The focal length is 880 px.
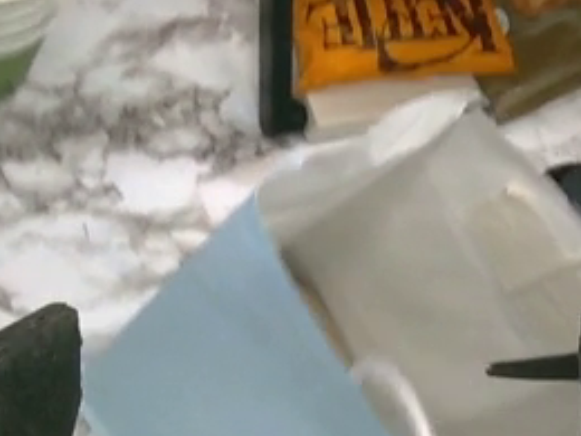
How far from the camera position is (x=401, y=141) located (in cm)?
32.2

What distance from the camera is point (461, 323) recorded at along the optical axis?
382mm

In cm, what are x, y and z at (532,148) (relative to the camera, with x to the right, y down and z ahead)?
(19.0, -5.4, 67.0)

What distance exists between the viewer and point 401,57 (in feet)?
1.879

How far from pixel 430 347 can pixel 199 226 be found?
0.197 metres

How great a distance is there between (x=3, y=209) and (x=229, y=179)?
0.137 m

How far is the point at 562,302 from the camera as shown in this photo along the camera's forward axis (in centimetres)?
33.1

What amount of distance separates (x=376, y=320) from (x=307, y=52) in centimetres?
21.0

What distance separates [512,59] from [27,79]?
33.0 centimetres

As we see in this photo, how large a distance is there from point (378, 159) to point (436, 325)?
10.7 cm

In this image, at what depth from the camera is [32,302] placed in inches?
19.84

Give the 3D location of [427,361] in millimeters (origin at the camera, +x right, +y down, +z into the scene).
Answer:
(66, 68, 413)

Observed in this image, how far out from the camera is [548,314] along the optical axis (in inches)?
13.31

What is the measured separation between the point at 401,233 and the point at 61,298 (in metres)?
0.222

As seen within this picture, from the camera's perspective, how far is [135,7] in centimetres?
58.6

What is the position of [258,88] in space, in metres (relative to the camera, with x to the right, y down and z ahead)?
(-0.021, -0.088, 0.599)

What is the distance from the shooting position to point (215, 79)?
0.590 metres

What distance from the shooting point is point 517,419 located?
38.8 centimetres
